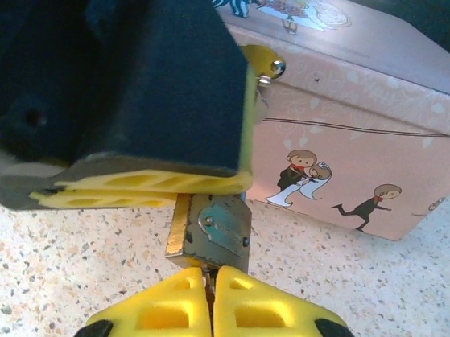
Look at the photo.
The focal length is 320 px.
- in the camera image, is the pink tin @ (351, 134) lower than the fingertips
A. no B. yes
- A. no
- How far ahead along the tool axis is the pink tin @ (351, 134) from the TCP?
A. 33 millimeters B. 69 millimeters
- B. 69 millimeters
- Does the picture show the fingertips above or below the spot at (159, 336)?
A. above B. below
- A. above
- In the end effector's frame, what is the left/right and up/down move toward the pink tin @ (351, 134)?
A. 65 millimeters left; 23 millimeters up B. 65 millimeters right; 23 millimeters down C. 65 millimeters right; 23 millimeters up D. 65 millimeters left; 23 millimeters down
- C. 65 millimeters right; 23 millimeters up
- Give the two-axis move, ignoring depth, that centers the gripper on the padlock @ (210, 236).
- 0 millimeters left; 15 millimeters up.
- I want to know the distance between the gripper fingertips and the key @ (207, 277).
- 10 millimeters.
